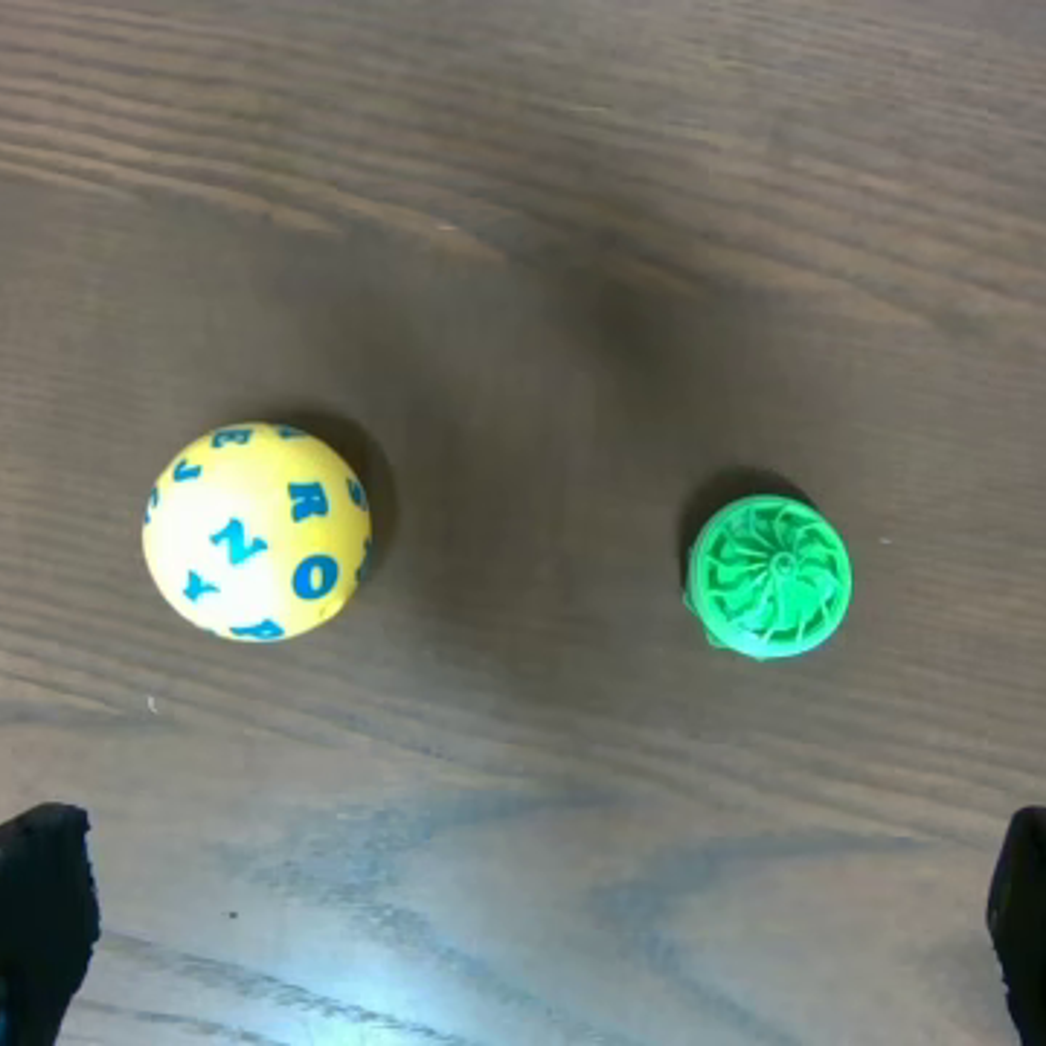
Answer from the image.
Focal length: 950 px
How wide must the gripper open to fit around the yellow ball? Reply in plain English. The span of the yellow ball from edge to edge is 6.3 cm.
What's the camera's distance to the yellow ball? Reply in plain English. Relative to the camera, the yellow ball sits at a depth of 25.7 cm.
